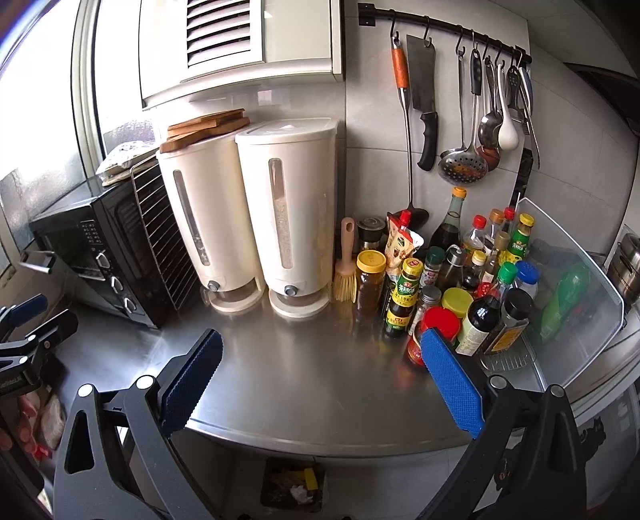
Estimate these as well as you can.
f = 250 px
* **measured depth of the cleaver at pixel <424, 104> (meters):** 0.383
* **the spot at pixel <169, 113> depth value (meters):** 0.546
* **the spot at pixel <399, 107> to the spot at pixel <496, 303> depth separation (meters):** 0.078
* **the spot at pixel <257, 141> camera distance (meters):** 0.318
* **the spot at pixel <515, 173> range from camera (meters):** 0.444
